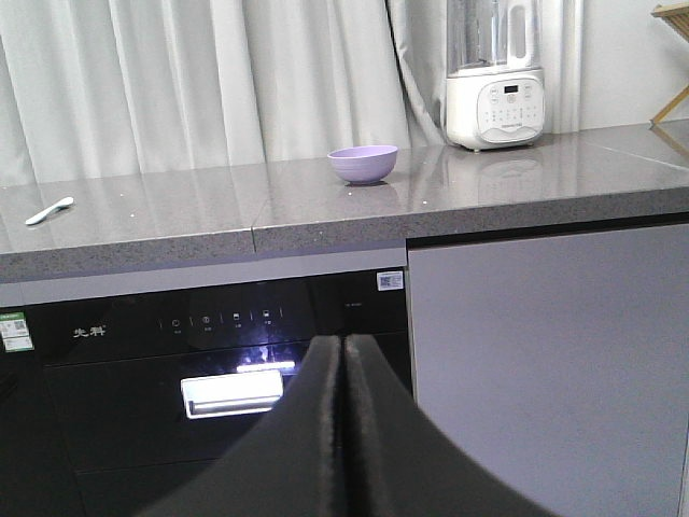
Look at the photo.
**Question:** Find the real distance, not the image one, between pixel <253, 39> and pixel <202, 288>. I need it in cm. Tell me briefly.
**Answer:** The distance of pixel <253, 39> from pixel <202, 288> is about 76.3 cm.

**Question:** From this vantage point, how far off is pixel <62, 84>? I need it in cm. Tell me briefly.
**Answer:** The picture puts pixel <62, 84> at a depth of 137.3 cm.

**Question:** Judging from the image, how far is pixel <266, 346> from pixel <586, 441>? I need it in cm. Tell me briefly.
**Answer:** As the crow flies, pixel <266, 346> to pixel <586, 441> is 57.5 cm.

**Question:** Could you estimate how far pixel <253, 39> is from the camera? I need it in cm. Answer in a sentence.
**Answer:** From where the picture was taken, pixel <253, 39> is about 134.3 cm away.

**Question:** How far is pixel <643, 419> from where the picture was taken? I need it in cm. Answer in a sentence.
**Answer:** Relative to the camera, pixel <643, 419> sits at a depth of 92.7 cm.

